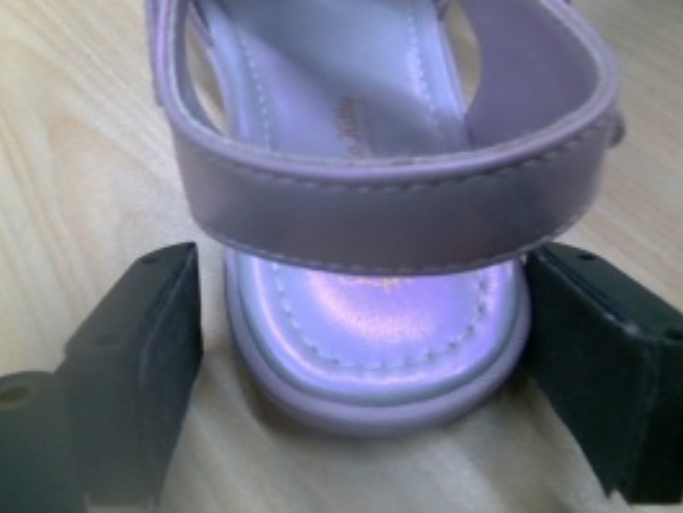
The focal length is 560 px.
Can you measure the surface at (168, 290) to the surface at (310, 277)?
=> 2.3 cm
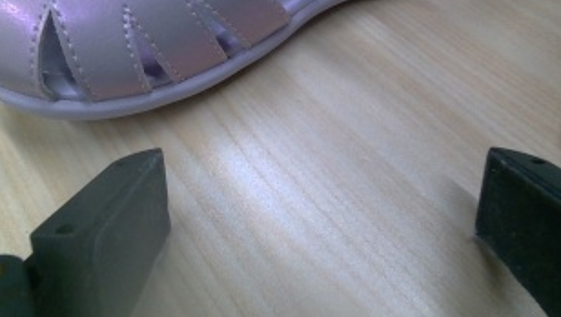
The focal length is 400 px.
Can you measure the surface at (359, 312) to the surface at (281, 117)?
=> 5.7 cm
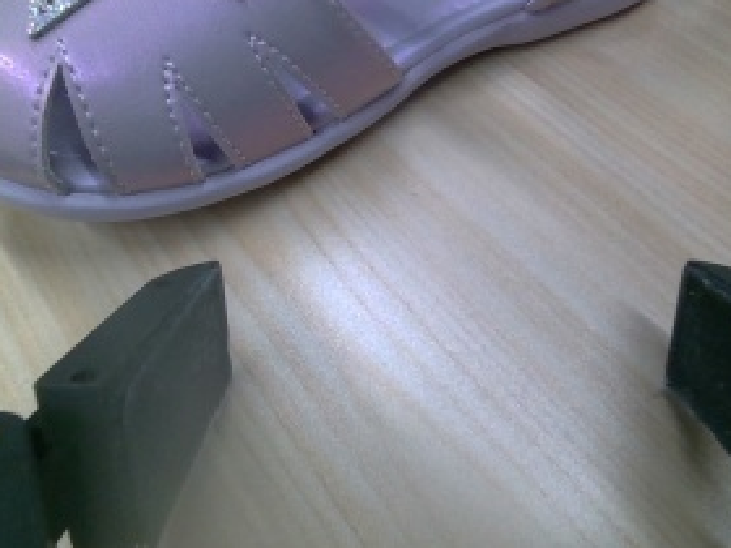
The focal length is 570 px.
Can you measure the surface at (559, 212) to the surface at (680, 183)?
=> 2.8 cm
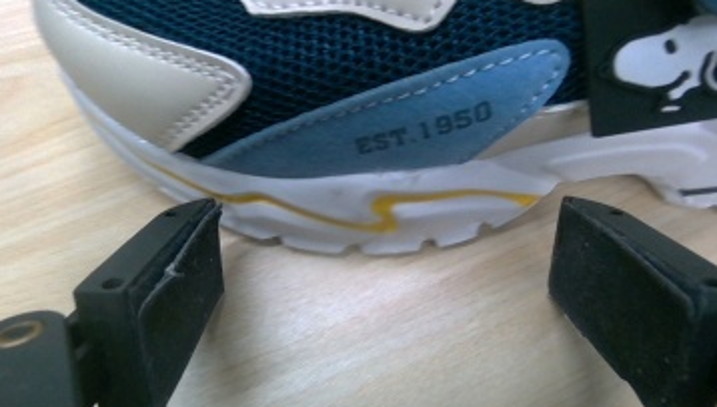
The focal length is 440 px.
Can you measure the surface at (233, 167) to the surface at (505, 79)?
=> 5.5 cm
